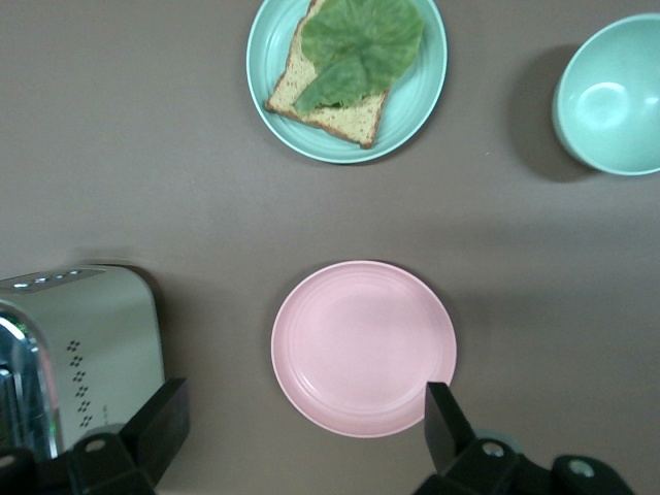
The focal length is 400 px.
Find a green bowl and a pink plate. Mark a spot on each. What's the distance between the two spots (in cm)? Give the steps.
Green bowl: pixel (605, 105), depth ≈ 38.8 cm
Pink plate: pixel (363, 334), depth ≈ 45.1 cm
Offset in the image plane ≈ 33.2 cm
Depth offset = 45.1 - 38.8 = 6.3 cm
Distance = sqrt(offset in the image plane^2 + depth offset^2) = sqrt(33.2^2 + 6.3^2) = 33.8 cm
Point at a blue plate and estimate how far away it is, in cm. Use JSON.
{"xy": [414, 97], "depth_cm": 40.8}
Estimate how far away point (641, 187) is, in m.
0.41
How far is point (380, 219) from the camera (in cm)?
43.4
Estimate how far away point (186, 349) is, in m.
0.47
